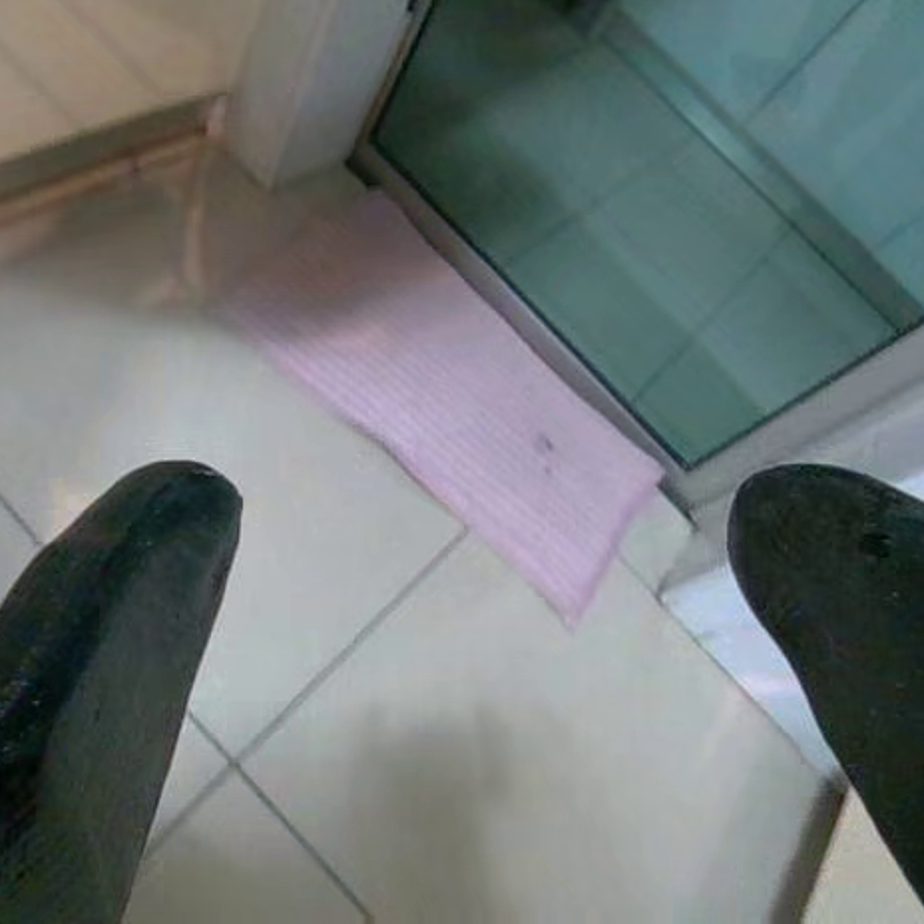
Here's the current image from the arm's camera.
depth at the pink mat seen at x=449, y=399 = 98.4 cm
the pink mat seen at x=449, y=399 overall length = 54.5 cm
